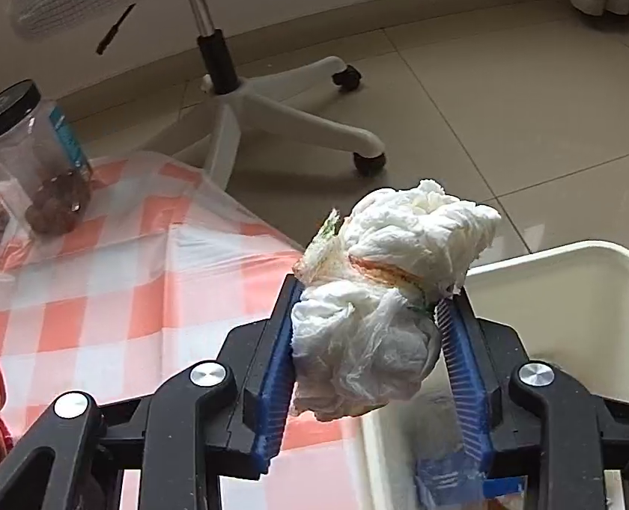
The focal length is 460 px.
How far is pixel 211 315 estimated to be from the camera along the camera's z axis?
362mm

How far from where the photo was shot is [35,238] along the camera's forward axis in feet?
1.592

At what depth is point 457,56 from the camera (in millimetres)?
1026

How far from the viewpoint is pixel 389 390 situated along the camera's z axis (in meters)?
0.099

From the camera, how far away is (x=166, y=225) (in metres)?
0.435

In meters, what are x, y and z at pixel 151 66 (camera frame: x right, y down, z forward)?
(-0.497, -0.533, 1.223)

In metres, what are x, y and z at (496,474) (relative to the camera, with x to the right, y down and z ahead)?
(0.028, 0.037, 0.066)

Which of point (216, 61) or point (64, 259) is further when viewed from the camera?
point (216, 61)

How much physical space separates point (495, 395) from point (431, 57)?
1.132m

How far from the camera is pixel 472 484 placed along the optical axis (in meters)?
0.393

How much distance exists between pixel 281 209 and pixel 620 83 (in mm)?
804

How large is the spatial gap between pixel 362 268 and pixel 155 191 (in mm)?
429

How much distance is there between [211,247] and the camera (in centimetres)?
40.6

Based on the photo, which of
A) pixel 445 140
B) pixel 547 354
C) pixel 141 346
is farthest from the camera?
pixel 445 140

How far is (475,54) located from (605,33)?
41.0 cm

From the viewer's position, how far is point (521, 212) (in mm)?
687

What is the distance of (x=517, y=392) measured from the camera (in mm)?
71

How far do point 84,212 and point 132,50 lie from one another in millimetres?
906

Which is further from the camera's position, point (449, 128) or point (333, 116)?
point (333, 116)

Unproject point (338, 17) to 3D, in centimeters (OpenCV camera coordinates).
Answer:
(5.7, -67.0, 118.7)

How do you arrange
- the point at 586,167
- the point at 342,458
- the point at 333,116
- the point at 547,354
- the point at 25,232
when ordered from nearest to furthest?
the point at 342,458 → the point at 547,354 → the point at 25,232 → the point at 586,167 → the point at 333,116

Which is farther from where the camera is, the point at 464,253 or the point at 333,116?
the point at 333,116
